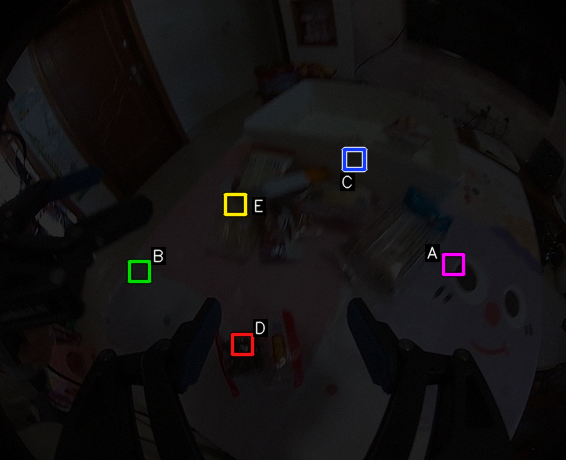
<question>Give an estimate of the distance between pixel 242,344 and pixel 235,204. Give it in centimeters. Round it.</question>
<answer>17 centimetres.</answer>
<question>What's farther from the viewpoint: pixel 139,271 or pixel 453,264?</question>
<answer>Pixel 139,271.</answer>
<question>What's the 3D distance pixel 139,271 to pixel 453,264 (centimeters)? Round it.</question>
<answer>45 centimetres.</answer>
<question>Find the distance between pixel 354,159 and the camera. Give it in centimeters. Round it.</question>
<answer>24 centimetres.</answer>
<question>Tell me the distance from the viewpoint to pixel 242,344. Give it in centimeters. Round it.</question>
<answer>20 centimetres.</answer>
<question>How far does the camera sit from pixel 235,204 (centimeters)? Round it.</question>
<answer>28 centimetres.</answer>
